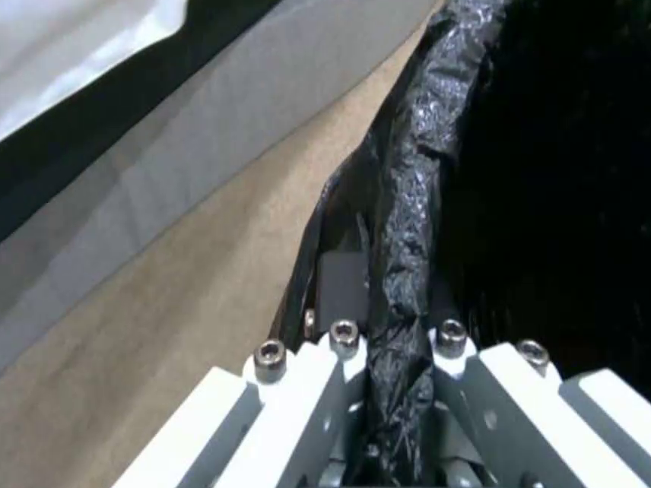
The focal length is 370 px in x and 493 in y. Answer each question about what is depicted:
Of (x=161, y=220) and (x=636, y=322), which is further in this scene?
(x=161, y=220)

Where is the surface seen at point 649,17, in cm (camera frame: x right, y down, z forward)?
(14.6, -7.7, 15.9)

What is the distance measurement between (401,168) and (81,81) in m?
0.265

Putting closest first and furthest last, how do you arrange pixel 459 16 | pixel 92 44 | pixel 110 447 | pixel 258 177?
pixel 459 16 < pixel 92 44 < pixel 110 447 < pixel 258 177

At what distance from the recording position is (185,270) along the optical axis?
52.0 centimetres

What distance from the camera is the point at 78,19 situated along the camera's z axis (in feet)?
0.780

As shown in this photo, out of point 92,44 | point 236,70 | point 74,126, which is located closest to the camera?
point 92,44

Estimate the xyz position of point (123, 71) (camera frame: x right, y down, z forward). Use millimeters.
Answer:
(-180, -116, 337)

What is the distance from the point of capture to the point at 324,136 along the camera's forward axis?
66.7cm

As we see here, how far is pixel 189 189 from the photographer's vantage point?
0.540 meters

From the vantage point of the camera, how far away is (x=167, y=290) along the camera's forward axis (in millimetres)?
505

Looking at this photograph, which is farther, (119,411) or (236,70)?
(236,70)

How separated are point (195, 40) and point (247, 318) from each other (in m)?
0.257

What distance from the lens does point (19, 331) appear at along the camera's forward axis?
0.429 m

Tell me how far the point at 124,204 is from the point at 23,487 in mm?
243

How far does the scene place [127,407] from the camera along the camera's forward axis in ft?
1.414

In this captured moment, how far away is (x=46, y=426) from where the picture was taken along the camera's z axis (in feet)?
1.368

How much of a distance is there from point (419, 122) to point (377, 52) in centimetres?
68.5

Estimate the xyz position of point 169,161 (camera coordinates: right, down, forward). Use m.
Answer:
(-0.201, -0.080, 0.485)

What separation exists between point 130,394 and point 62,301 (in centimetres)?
12.4

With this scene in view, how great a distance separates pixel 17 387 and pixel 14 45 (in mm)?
352

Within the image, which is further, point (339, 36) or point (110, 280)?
point (339, 36)

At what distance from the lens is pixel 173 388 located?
44.4 cm
